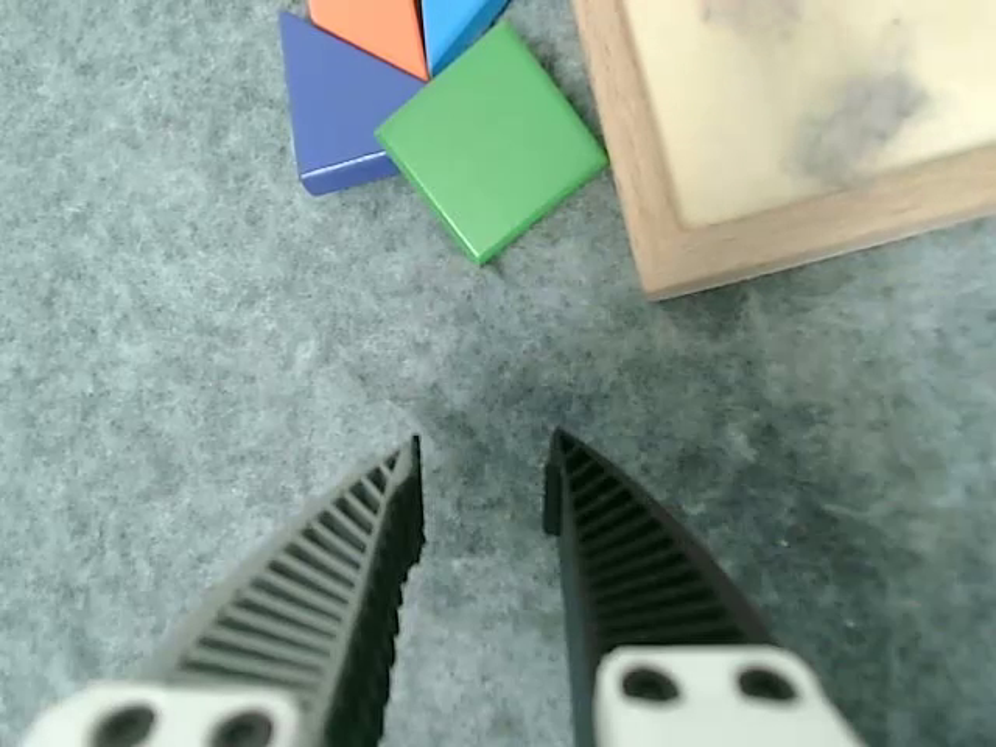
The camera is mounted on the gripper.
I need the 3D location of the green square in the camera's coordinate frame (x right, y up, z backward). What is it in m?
[-0.001, 0.049, -0.142]

